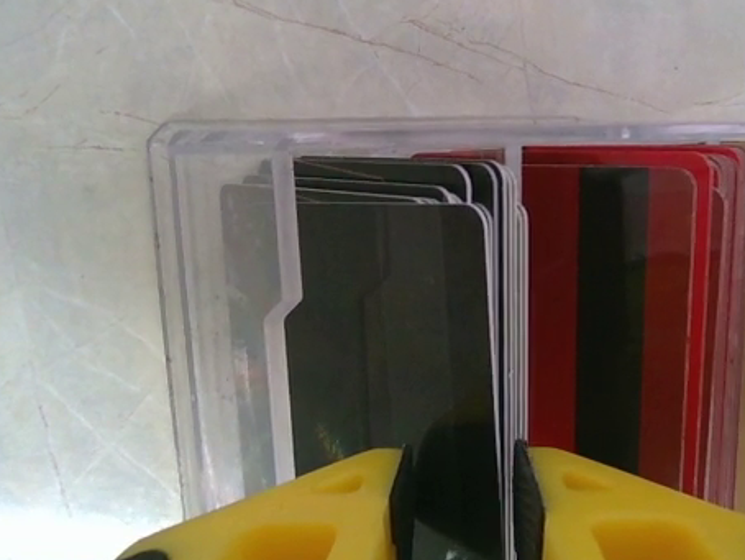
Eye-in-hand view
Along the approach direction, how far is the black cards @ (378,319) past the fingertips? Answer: 15 mm
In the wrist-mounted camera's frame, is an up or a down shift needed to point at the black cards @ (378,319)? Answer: Up
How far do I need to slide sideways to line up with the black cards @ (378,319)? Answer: Left: 13 mm
